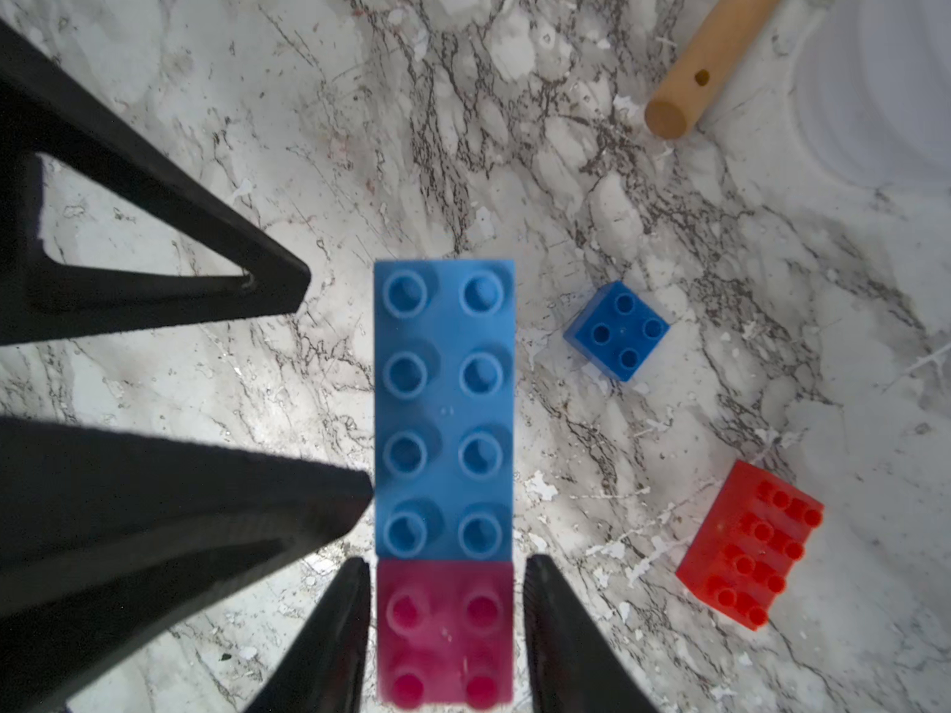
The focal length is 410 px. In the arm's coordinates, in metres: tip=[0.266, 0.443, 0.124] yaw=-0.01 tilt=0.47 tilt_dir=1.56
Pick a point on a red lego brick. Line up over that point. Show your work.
Red lego brick: pixel (746, 549)
Spot straight below the gripper: (439, 584)
Gap right in the image ≈ 0.140 m
Gap up in the image ≈ -0.033 m (as if seen from straight overhead; perspective puts the point's pixel above the landing spot)
Image right, in the arm's axes = (cos(yaw), sin(yaw)) = (cos(-0.01), sin(-0.01)) = (1.000, -0.010)
Image up, in the arm's axes = (-sin(yaw), cos(yaw)) = (0.010, 1.000)
Move = gap right * image right + gap up * image up = 0.140 * (1.000, -0.010) + (-0.033) * (0.010, 1.000) = (0.140, -0.034) m
Goal = tip + move = (0.266, 0.443) + (0.140, -0.034) = (0.406, 0.409) m
Length of the move = sqrt(0.140^2 + (-0.034)^2) = 0.144 m
Already lined up (within 0.02 m)? 0.144 >= 0.02, so no
